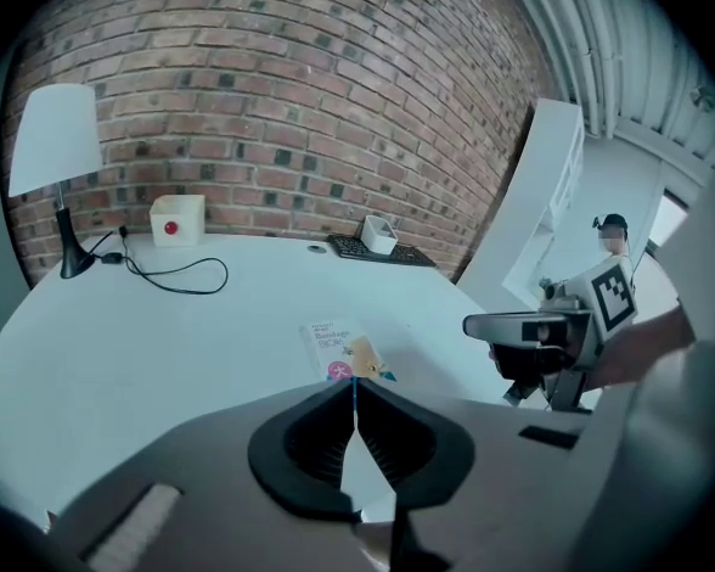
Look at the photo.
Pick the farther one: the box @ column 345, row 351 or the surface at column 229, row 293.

Looks like the surface at column 229, row 293.

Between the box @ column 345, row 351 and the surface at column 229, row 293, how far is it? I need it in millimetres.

About 223 mm, straight-line.

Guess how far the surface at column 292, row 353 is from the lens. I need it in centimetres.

Approximately 23.1 cm.

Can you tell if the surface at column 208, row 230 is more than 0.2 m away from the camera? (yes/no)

yes

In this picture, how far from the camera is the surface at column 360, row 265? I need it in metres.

Roughly 0.525 m from the viewpoint.

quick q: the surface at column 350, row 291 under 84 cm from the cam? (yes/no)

yes

